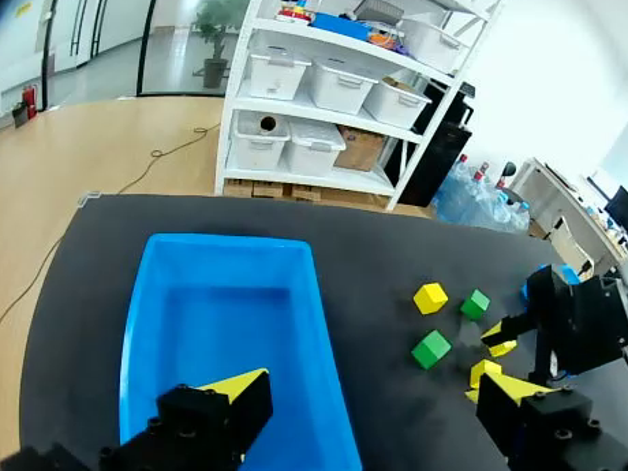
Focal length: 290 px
how far away is pixel x=433, y=165 from the camera in this shot
Answer in m. Roughly is fine. Tell me briefly.
About 1.8 m from the camera.

how far away is pixel x=255, y=443 from the camera in this shot
Answer in m. Roughly is fine. Tell me briefly.
About 0.2 m from the camera.

how far away is pixel x=286, y=412 from the camera in this shot
Answer in m. Roughly is fine. Tell me briefly.
About 0.2 m from the camera.

how far away is pixel x=296, y=134 from the camera in this shot
Answer in m. Roughly is fine. Tell me briefly.
About 1.5 m from the camera.

